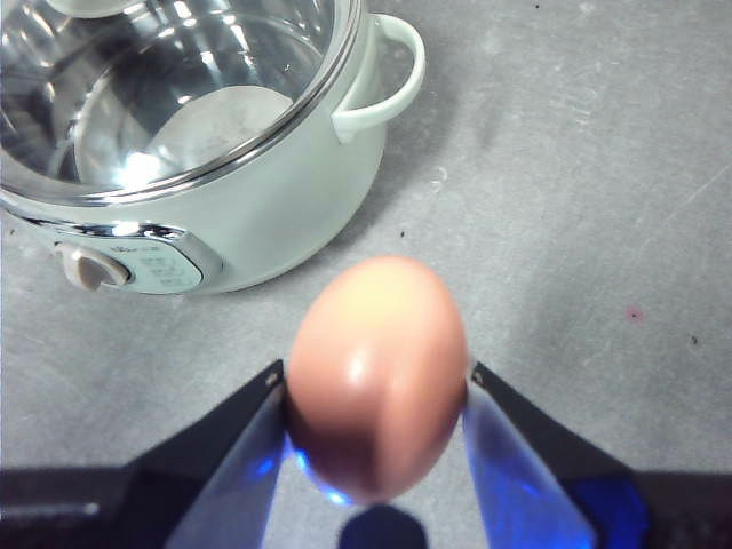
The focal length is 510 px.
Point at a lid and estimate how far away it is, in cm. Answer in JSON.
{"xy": [138, 103], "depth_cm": 39.2}
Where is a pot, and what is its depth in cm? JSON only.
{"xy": [195, 142], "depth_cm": 38.4}
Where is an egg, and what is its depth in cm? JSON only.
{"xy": [378, 366], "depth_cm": 10.3}
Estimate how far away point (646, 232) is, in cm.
35.2
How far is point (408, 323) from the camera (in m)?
0.109
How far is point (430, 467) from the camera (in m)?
0.111
